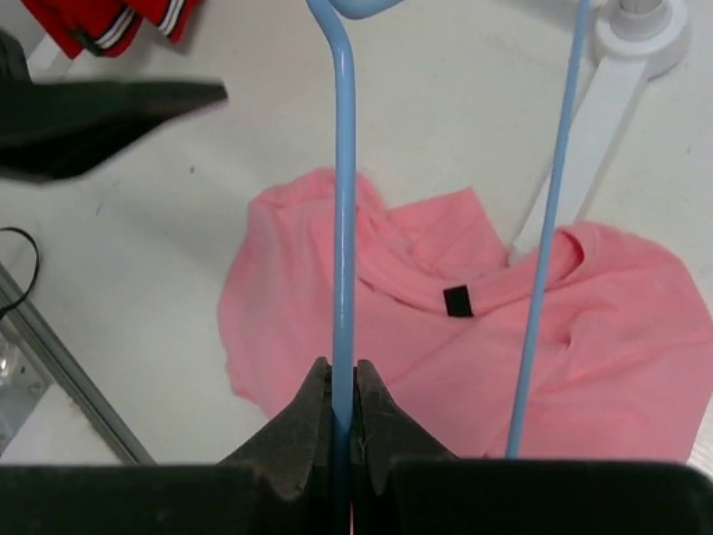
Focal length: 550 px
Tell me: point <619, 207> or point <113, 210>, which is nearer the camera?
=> point <619, 207>
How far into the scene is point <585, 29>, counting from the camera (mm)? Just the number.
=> 404
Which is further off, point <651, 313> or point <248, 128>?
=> point <248, 128>
